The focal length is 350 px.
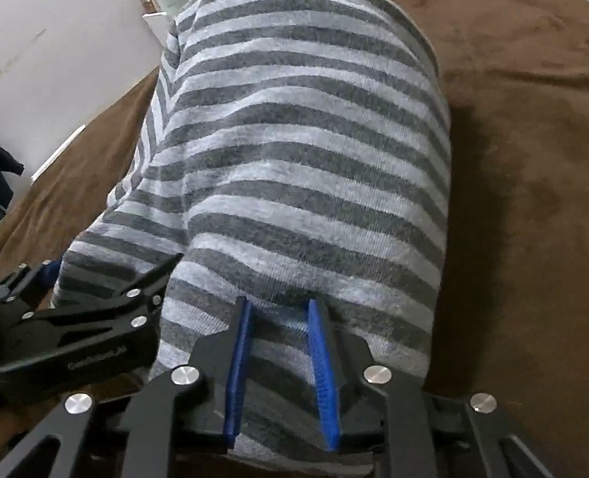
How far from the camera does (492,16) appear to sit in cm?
27.0

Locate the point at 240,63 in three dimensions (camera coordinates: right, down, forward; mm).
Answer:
(-25, -82, 148)

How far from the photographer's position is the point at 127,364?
13.2cm

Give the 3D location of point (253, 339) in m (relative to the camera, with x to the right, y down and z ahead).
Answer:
(-0.013, 0.034, 0.115)

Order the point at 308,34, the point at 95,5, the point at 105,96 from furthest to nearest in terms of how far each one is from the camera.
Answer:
the point at 105,96
the point at 95,5
the point at 308,34

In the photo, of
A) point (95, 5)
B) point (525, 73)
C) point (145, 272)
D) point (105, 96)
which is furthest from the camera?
point (105, 96)

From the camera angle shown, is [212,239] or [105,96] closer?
[212,239]

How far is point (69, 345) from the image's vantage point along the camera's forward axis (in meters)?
0.115

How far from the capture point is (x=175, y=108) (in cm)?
16.0

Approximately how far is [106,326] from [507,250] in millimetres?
211

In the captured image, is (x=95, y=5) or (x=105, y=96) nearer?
(x=95, y=5)

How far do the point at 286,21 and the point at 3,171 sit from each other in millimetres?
1302

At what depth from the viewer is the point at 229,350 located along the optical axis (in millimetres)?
90

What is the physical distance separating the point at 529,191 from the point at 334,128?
14.6 centimetres

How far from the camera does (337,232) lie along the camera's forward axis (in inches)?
4.67

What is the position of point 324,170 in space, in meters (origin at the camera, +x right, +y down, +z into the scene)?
(0.011, -0.025, 0.125)

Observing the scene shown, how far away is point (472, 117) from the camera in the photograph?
0.739 feet

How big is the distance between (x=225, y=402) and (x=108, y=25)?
4.615 ft

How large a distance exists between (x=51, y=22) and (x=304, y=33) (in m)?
1.289

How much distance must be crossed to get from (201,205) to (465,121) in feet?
0.656

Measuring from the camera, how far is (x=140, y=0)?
1011 millimetres

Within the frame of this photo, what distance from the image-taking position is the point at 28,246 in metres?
0.344

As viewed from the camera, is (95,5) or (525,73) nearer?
(525,73)
